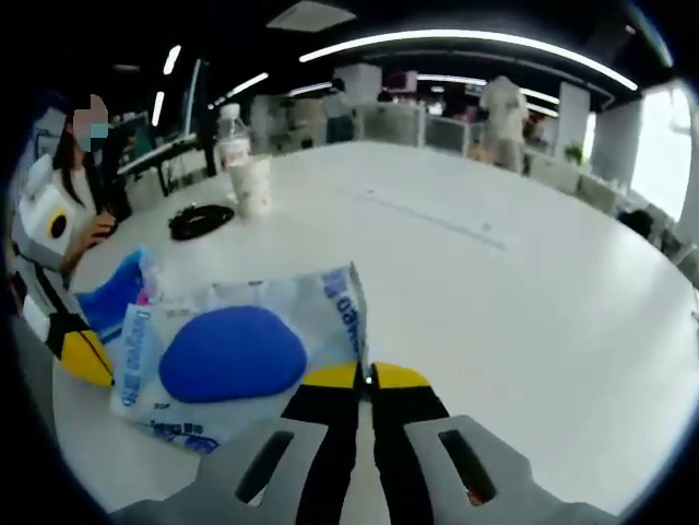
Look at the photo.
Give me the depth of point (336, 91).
277.7 centimetres
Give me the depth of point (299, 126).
428.8 centimetres
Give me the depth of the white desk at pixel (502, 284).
19.2 centimetres
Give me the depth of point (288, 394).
11.0 centimetres
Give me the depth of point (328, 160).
61.4 centimetres
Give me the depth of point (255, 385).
10.9 centimetres
